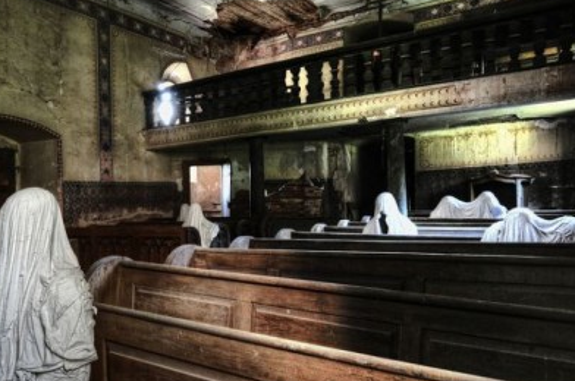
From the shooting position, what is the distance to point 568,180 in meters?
11.7

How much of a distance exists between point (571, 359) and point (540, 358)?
126 mm

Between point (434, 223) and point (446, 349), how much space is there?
715 cm

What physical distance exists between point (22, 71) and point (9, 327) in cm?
825

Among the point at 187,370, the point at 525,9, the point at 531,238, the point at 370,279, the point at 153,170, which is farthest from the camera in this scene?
the point at 153,170

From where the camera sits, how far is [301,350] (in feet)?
6.39

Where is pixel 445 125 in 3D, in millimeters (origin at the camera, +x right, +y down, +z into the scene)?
(3055, -1280, 10287)

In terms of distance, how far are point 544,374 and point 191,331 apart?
5.74 ft

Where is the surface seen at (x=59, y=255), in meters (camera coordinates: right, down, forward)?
(-1.13, 0.32, 2.24)

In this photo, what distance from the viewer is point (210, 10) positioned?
1223 centimetres

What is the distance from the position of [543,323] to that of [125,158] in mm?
9857

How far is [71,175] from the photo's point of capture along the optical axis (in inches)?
379

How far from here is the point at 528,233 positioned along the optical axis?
6304 millimetres

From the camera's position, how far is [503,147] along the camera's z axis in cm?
1245

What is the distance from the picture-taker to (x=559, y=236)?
6358 mm

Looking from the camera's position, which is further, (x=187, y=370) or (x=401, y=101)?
(x=401, y=101)

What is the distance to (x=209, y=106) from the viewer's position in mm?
10986

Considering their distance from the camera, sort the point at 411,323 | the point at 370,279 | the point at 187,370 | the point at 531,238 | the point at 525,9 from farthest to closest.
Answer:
the point at 525,9 > the point at 531,238 > the point at 370,279 > the point at 411,323 > the point at 187,370

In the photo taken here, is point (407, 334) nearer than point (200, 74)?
Yes

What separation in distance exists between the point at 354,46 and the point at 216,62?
5.74 metres

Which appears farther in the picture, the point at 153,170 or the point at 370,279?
the point at 153,170

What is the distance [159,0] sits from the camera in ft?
37.5

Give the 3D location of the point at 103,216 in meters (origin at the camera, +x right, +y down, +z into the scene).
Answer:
(-4.08, 0.57, 10.21)
